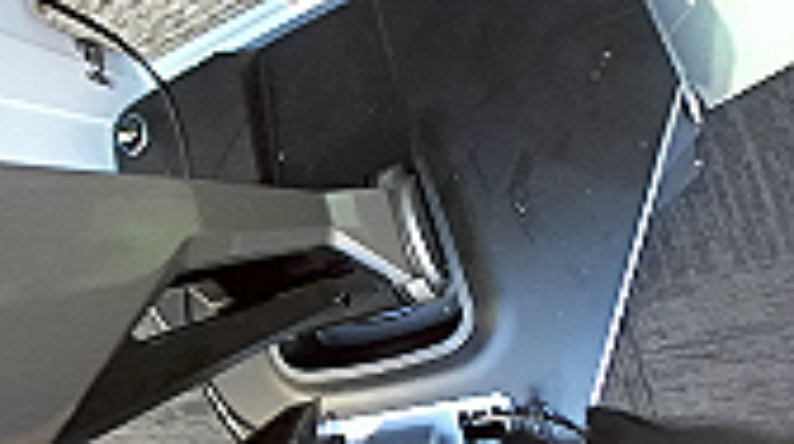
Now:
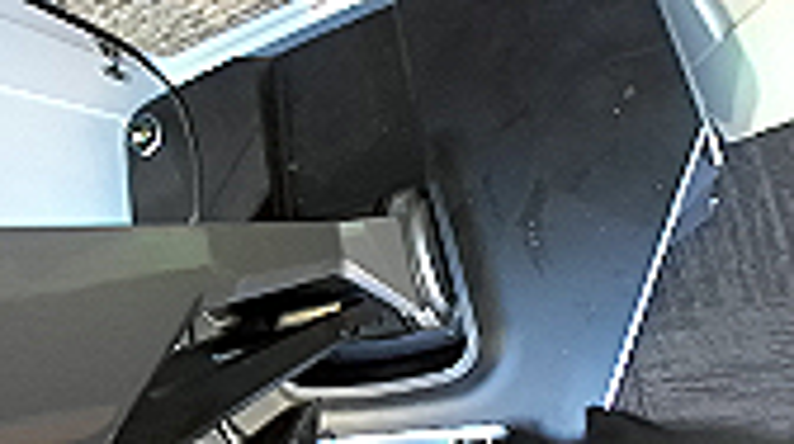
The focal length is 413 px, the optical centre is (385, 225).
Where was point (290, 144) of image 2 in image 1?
[277, 134]
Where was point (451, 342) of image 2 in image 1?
[447, 318]
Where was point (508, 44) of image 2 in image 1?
[485, 19]
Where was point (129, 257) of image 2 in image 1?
[110, 200]
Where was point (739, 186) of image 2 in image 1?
[724, 151]
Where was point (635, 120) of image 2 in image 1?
[614, 84]
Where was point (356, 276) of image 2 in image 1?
[342, 243]
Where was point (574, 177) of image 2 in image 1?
[557, 143]
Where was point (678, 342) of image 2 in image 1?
[673, 309]
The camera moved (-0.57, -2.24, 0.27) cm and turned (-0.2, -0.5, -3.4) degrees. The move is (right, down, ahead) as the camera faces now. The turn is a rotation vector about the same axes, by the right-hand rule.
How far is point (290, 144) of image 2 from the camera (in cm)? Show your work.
Match in image 1: (277, 134)
Lens distortion: small
Corrected for the turn = (277, 134) rotated by (0.2, 0.5, 3.4) degrees = (286, 127)
Shift in y = 127 − 144 = -17 px
Pixels from centre = 127 − 225 = -98 px
Depth = (focal length × move down − pixels from centre × move ahead) / shift = (413 × (-2.24) − (-98) × 0.27) / (-17) = (-925.12 − (-26.46)) / (-17) = -898.66 / (-17) = 52.9 cm
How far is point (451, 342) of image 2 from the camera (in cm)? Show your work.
Match in image 1: (447, 318)
Lens distortion: small
Corrected for the turn = (447, 318) rotated by (0.2, 0.5, 3.4) degrees = (445, 320)
Shift in y = 320 − 342 = -22 px
Pixels from centre = 320 − 225 = 95 px
Depth = (focal length × move down − pixels from centre × move ahead) / shift = (413 × (-2.24) − 95 × 0.27) / (-22) = (-925.12 − 25.65) / (-22) = -950.77 / (-22) = 43.2 cm
